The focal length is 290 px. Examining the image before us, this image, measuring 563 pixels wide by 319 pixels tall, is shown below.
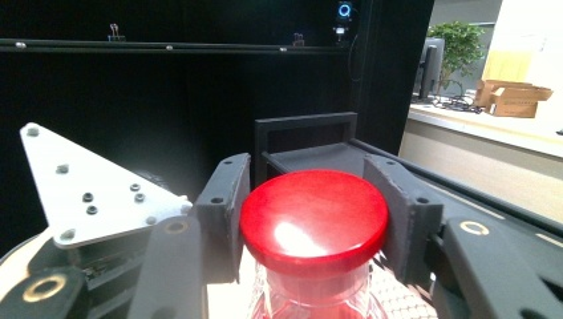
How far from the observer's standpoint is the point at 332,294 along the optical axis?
6.8 cm

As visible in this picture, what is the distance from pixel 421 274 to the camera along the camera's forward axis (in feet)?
0.242

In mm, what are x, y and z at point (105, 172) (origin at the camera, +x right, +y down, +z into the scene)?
(-97, 7, 159)

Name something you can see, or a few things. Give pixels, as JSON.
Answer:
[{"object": "round red lid", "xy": [315, 217]}]

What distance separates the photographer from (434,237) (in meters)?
0.069

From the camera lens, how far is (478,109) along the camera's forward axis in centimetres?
165.1

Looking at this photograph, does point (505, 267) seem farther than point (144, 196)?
No

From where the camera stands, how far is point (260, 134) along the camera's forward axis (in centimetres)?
30.2

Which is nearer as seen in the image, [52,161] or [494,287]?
[494,287]

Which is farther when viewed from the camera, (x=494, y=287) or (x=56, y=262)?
(x=56, y=262)

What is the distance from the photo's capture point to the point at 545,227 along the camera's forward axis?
19.7cm

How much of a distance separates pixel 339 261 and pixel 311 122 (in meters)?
0.272

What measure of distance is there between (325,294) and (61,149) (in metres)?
0.157

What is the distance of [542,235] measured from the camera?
19.5cm

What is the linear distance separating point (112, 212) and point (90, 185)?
0.058 feet

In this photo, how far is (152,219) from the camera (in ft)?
0.540

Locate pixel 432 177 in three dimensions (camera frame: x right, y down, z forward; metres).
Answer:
(0.139, 0.017, 0.264)

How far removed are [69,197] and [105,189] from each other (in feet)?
0.053
